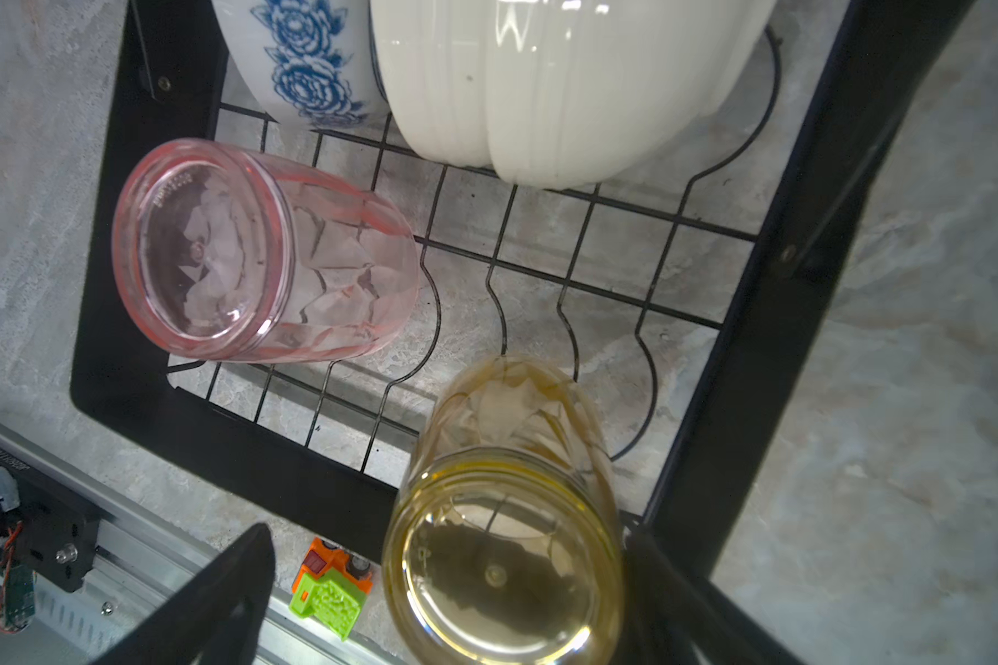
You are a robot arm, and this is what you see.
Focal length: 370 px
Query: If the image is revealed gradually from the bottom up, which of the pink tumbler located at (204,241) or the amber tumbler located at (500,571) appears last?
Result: The pink tumbler
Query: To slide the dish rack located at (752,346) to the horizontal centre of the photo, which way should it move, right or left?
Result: Left
